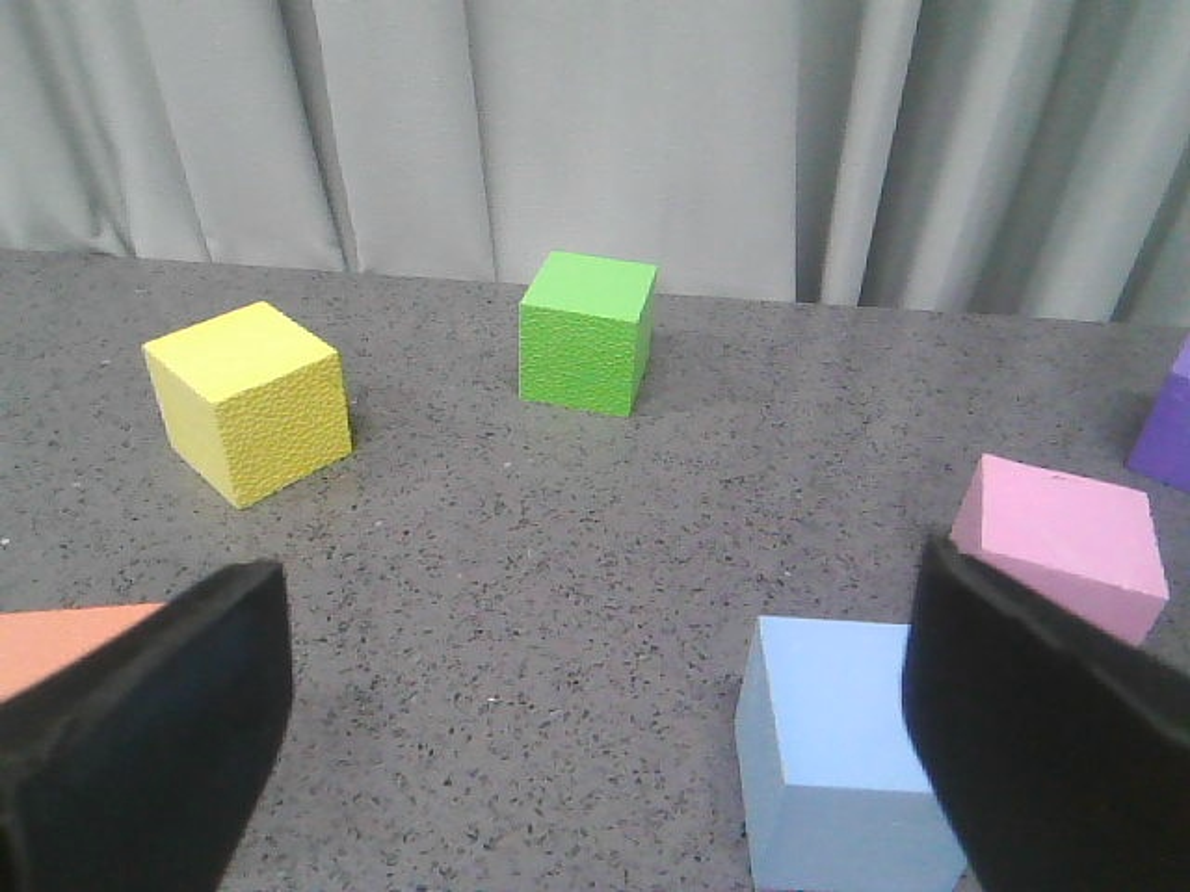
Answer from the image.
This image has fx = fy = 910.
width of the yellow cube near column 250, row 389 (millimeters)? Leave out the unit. 88
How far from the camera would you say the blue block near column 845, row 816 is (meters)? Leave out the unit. 0.26
